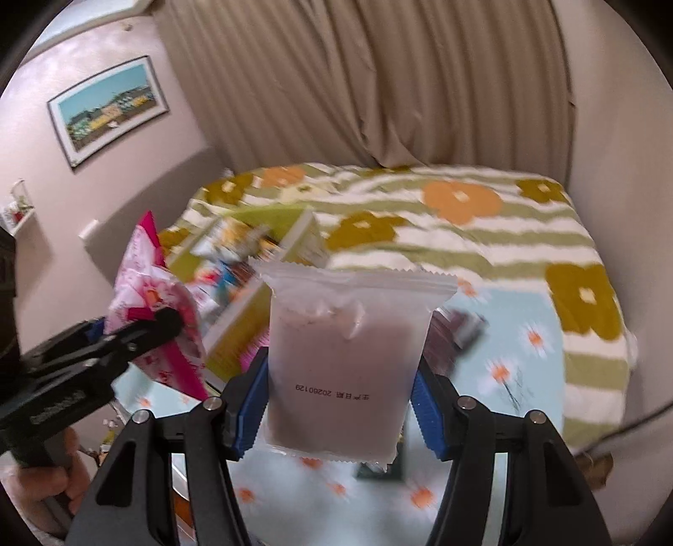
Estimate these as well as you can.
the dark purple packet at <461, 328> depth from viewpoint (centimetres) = 26.4
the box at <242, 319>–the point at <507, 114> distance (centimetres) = 136.4
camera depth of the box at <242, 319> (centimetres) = 28.6
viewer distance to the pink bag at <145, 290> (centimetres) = 11.4
